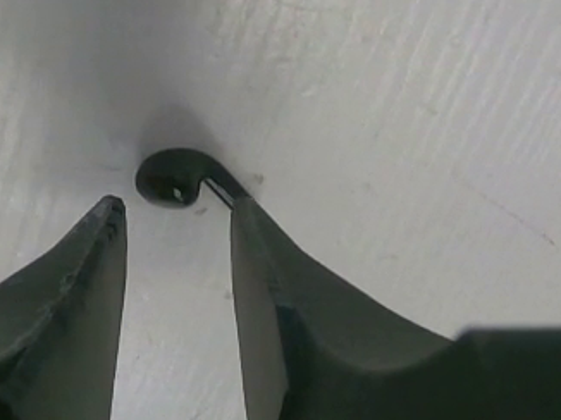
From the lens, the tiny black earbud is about 16 cm away.
